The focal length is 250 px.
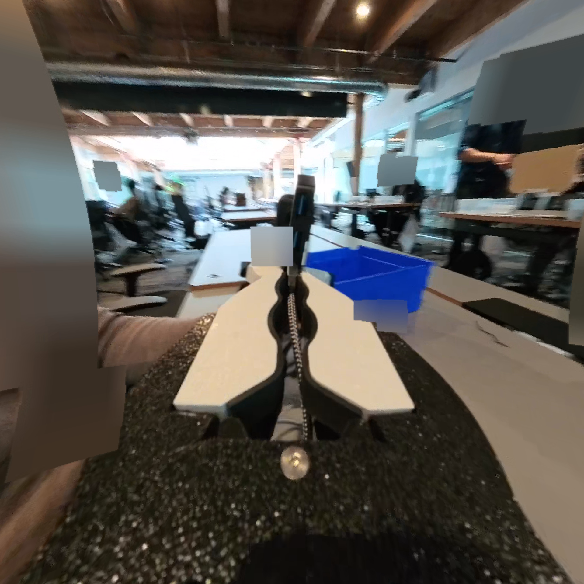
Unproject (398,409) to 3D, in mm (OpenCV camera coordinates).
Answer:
(28, 30, 64)

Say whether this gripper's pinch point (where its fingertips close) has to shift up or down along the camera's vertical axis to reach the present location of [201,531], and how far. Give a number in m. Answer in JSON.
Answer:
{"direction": "down", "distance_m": 0.049}

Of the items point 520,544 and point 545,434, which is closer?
point 520,544

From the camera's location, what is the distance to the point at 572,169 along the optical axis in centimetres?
132.2

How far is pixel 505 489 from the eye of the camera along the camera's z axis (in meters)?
0.049

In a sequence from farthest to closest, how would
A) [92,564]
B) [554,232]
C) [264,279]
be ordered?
1. [554,232]
2. [264,279]
3. [92,564]

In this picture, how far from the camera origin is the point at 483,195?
2340mm

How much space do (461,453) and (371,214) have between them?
3669 millimetres

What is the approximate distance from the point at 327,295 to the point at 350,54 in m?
6.056

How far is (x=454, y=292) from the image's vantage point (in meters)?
0.581

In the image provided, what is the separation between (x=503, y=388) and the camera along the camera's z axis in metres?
0.298

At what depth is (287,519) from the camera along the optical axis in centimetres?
4.2

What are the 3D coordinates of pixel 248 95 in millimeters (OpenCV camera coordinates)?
(-783, -3550, 4424)

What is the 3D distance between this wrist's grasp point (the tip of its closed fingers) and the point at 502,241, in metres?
2.738

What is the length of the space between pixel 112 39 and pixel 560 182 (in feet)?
18.593

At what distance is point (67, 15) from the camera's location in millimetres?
3318

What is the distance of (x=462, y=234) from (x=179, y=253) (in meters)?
4.345

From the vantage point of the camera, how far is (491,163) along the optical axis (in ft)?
7.139

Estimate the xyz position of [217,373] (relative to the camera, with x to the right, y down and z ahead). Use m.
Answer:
(-0.022, 0.024, 0.072)

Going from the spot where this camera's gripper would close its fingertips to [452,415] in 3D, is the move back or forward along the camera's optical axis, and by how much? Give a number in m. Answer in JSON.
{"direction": "back", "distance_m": 0.082}

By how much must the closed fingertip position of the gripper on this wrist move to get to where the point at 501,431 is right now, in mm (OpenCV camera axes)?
(208, 149, 100)

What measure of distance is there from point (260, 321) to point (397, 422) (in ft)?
0.176

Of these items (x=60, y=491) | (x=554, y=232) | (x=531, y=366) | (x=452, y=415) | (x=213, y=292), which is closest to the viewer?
(x=452, y=415)

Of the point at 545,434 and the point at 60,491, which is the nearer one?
the point at 60,491

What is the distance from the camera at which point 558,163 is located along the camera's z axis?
4.495ft

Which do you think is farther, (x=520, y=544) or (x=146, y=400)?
(x=146, y=400)

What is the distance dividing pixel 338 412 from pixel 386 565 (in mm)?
31
